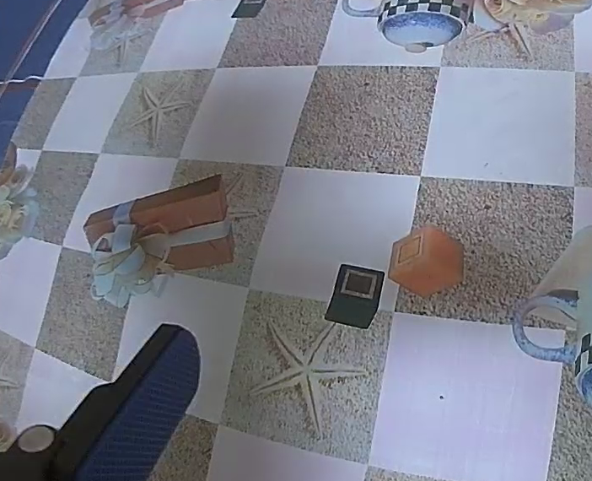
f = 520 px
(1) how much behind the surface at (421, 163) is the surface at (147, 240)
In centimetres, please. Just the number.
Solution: 4.1
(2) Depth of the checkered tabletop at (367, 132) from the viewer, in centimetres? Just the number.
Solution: 23.5
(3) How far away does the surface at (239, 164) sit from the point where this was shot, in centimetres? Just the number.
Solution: 25.6
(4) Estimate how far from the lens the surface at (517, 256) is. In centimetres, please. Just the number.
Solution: 18.8
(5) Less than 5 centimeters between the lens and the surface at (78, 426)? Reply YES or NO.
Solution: NO
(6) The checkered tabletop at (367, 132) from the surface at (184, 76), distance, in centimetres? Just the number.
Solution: 12.9
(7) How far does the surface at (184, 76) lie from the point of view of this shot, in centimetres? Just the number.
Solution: 29.8
